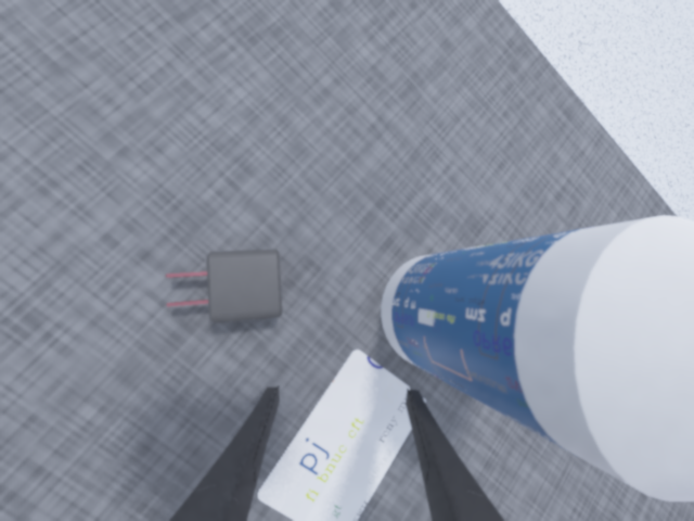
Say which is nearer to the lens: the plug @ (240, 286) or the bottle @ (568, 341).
The bottle sits closer.
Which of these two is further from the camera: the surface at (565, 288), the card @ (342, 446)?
The card @ (342, 446) is more distant.
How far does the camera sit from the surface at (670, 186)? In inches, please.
Approximately 49in.
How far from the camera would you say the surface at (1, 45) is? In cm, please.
About 13cm from the camera.
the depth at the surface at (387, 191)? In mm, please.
It's 178mm away.
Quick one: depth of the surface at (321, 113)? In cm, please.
I'd say 17cm.
